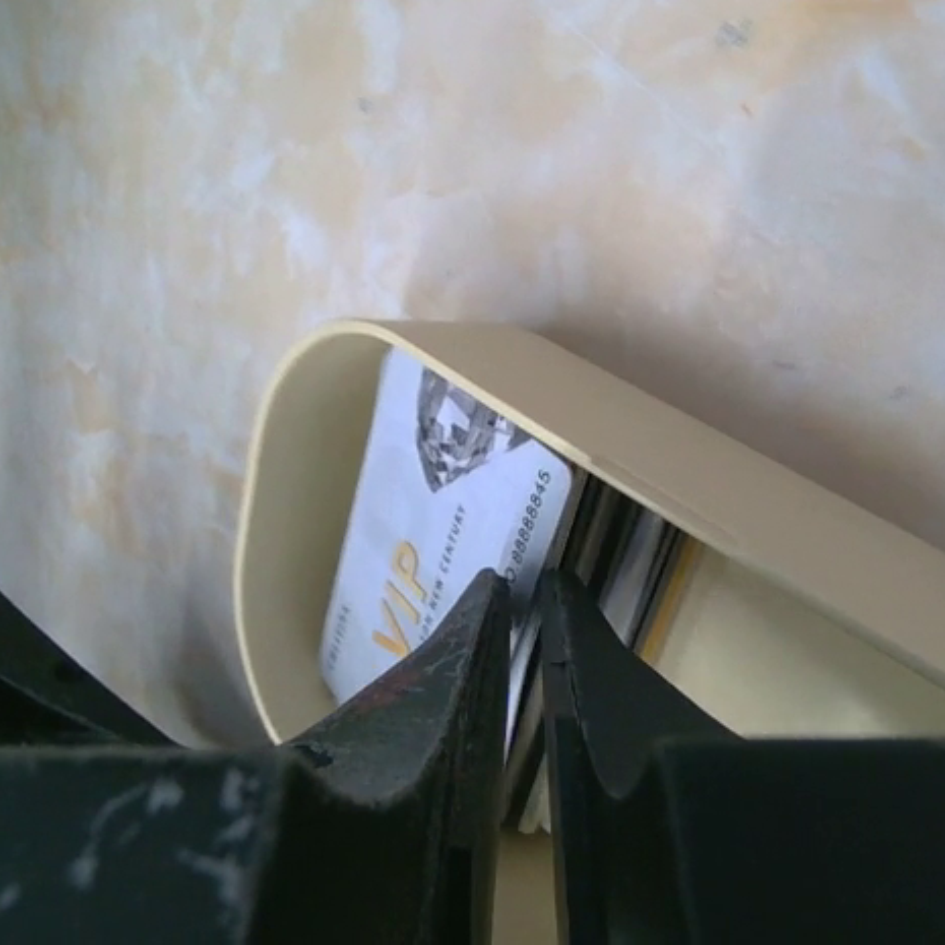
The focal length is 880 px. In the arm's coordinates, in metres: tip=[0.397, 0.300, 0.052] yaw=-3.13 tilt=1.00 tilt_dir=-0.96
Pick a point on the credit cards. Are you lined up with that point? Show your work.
Credit cards: pixel (442, 511)
Spot straight below the gripper: (527, 584)
Gap right in the image ~ -0.022 m
Gap up in the image ~ 0.010 m
Image right, in the arm's axes = (cos(yaw), sin(yaw)) = (cos(-3.13), sin(-3.13)) = (-1.000, -0.012)
Image up, in the arm's axes = (-sin(yaw), cos(yaw)) = (0.012, -1.000)
Move = gap right * image right + gap up * image up = -0.022 * (-1.000, -0.012) + 0.010 * (0.012, -1.000) = (0.022, -0.010) m
Target = tip + move = (0.397, 0.300) + (0.022, -0.010) = (0.419, 0.290) m
Distance to move = sqrt(0.022**2 + (-0.010)**2) = 0.024 m
Lined up (within 0.02 m)? 0.024 >= 0.02, so no
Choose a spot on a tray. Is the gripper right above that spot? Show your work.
Tray: pixel (826, 531)
Spot straight below the gripper: (527, 584)
Gap right in the image ~ 0.048 m
Gap up in the image ~ 0.013 m
Image right, in the arm's axes = (cos(yaw), sin(yaw)) = (cos(-3.13), sin(-3.13)) = (-1.000, -0.012)
Image up, in the arm's axes = (-sin(yaw), cos(yaw)) = (0.012, -1.000)
Move = gap right * image right + gap up * image up = 0.048 * (-1.000, -0.012) + 0.013 * (0.012, -1.000) = (-0.048, -0.014) m
Target = tip + move = (0.397, 0.300) + (-0.048, -0.014) = (0.349, 0.286) m
Distance to move = sqrt((-0.048)**2 + (-0.014)**2) = 0.050 m
Lined up (within 0.02 m)? 0.050 >= 0.02, so no
